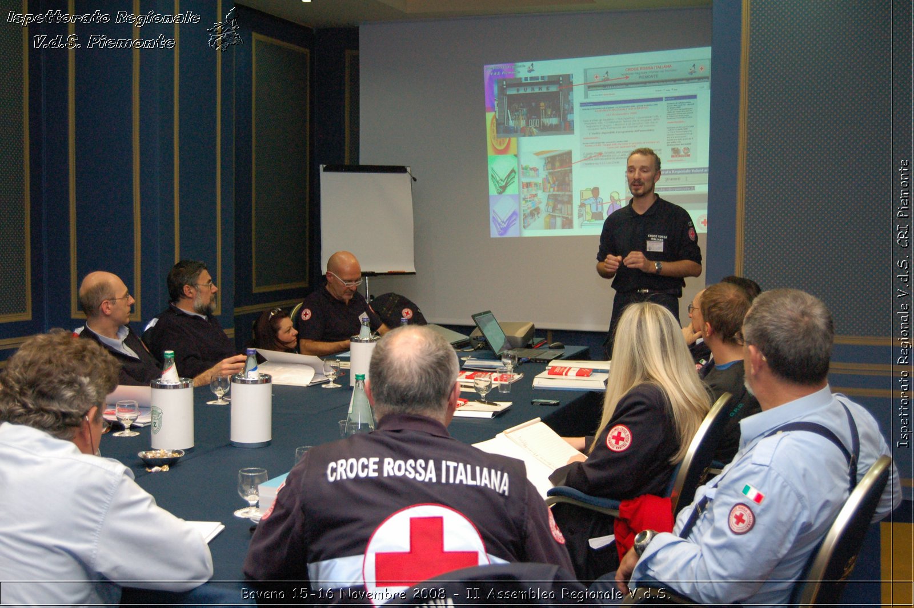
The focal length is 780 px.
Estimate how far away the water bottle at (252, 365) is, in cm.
242.0
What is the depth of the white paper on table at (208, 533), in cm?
164.2
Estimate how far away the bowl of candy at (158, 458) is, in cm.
210.4
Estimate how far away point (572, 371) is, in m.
3.637
